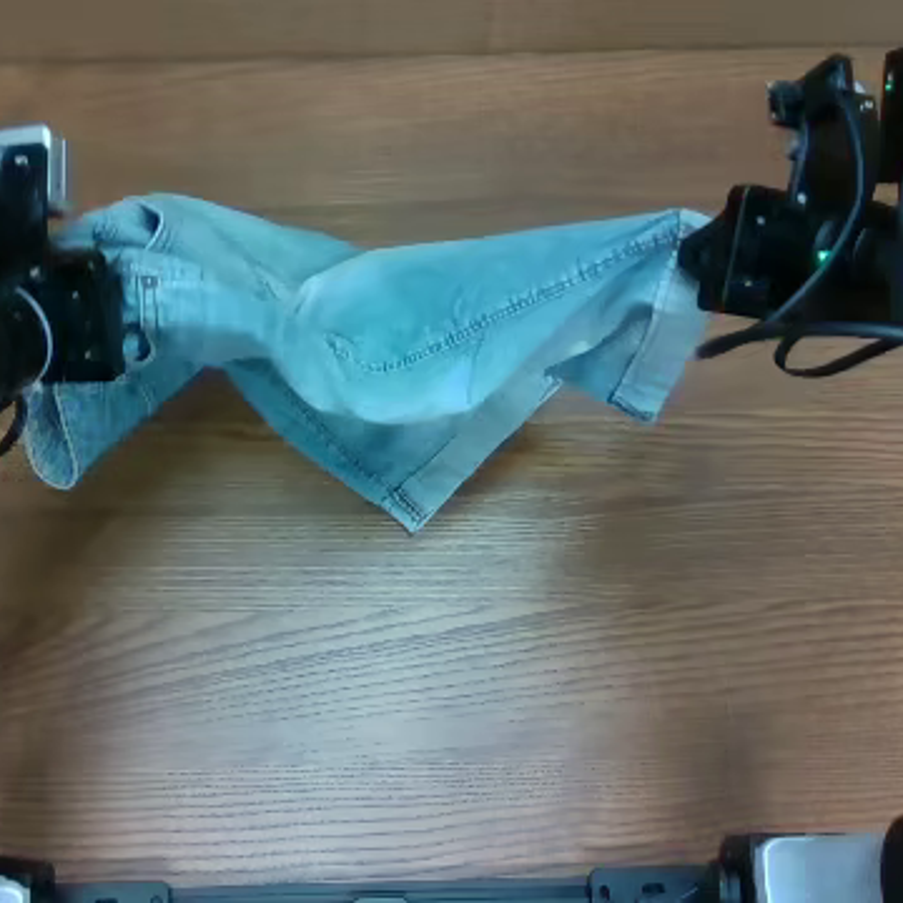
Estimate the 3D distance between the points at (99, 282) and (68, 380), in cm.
5.9
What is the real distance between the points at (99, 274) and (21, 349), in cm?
6.0
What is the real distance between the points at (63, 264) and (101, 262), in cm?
1.9
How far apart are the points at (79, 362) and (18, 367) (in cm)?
5.2
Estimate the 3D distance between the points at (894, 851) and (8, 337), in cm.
45.7
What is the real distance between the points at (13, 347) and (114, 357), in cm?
6.1
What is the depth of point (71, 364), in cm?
61.1
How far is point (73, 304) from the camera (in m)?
0.598
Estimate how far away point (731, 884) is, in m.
0.697
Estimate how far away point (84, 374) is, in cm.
61.1
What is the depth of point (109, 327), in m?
0.598
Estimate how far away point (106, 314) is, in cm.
59.6
